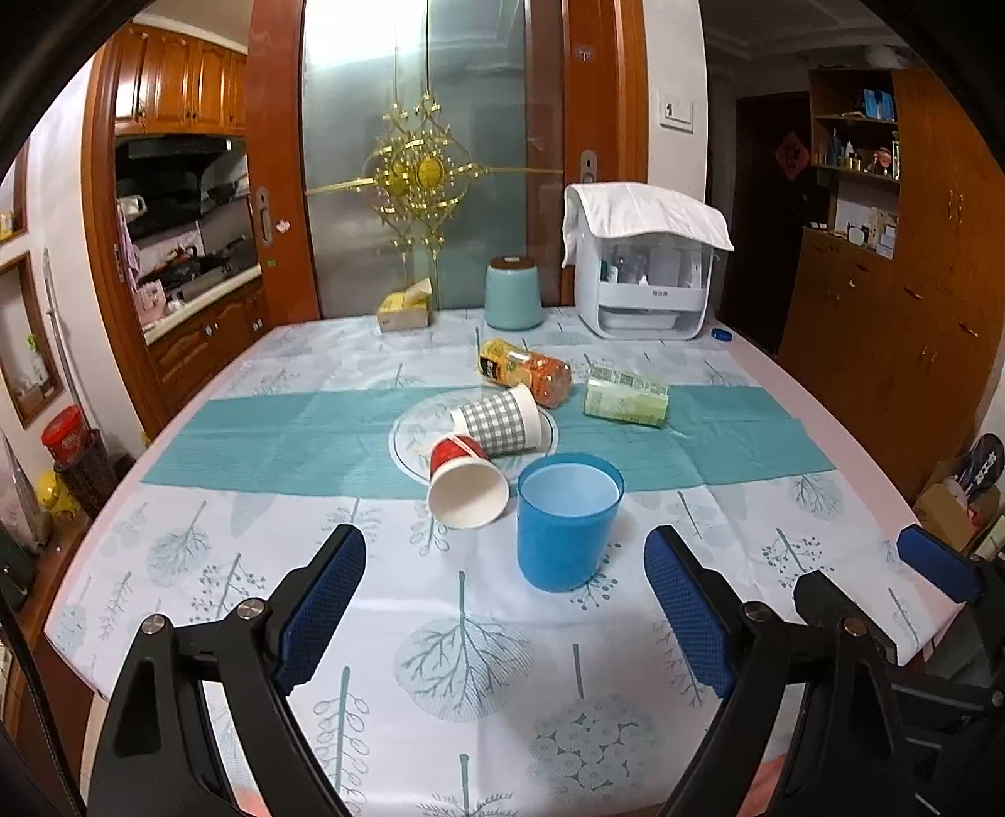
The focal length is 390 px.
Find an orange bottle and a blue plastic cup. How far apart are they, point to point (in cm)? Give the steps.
Orange bottle: at (527, 371), depth ≈ 49.8 cm
Blue plastic cup: at (568, 521), depth ≈ 23.3 cm
Gap across the image ≈ 13.0 cm
Depth gap = 49.8 - 23.3 = 26.5 cm
Distance = √(gap across the image² + depth gap²) = √(13.0² + 26.5²) = 29.5 cm
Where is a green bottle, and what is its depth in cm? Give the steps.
Pixel: (624, 396)
Edges: (621, 422), (632, 374)
Span in pixels = √((632 - 621)² + (422 - 374)²) = 49 px
Real span ≈ 6.2 cm
Distance from the camera = focal length · real span / span in pixels = 390 · 6.2 / 49 = 49.3 cm
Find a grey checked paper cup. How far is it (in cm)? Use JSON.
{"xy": [499, 422], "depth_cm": 39.9}
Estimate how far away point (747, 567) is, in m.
0.29
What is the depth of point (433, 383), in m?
0.58
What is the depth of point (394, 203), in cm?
75.4
